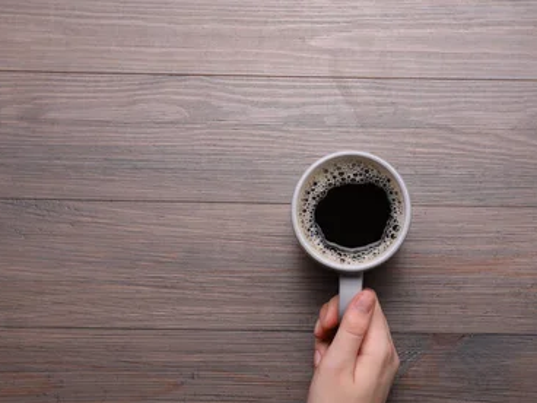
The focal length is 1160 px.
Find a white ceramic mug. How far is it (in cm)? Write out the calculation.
Position in the image: (329, 257)
Opposite edges: (342, 314), (352, 151)
Span in the image = sqrt((352 - 342)^2 + (314 - 151)^2) = 163 px
Real span: about 11.3 cm
Distance from the camera = focal length * real span / span in the image = 1160 * 11.3 / 163 = 80.4 cm
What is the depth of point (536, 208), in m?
0.846
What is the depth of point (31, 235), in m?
0.844
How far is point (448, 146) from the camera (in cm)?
84.6
